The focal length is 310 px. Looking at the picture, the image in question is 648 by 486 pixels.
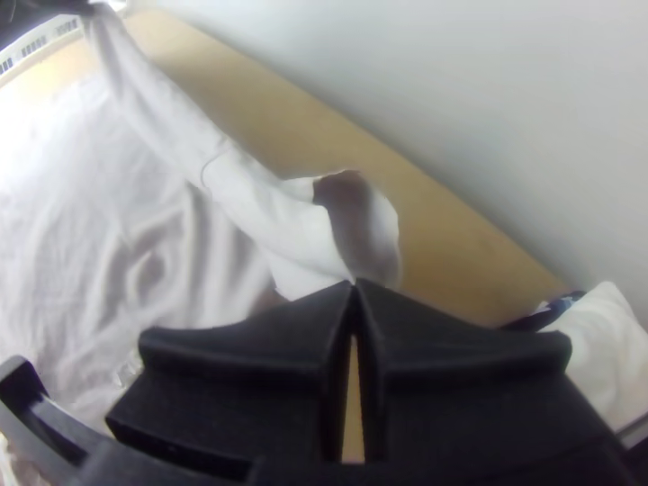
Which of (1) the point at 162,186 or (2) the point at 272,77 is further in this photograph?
(2) the point at 272,77

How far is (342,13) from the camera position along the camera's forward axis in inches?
15.74

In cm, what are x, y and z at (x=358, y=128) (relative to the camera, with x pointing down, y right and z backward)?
(-16.2, 4.7, -41.4)

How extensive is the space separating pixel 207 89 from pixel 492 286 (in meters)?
0.473

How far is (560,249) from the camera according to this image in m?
0.430

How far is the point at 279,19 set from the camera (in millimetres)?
478

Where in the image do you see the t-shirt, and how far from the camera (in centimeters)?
(285, 217), 15.4 centimeters

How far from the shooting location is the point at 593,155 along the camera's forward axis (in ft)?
0.988

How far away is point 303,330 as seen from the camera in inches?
2.31

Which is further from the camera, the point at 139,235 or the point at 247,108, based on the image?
the point at 247,108

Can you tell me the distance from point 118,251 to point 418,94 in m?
0.459

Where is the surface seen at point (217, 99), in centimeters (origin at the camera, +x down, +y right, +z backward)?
(-19.7, -15.6, -38.6)

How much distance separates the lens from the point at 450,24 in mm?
316

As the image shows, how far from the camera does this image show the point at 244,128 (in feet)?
1.212

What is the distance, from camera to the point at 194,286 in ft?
0.872

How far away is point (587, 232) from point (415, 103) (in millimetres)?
369

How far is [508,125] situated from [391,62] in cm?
20.7

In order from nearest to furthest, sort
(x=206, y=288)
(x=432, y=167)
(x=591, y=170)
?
(x=206, y=288) → (x=591, y=170) → (x=432, y=167)
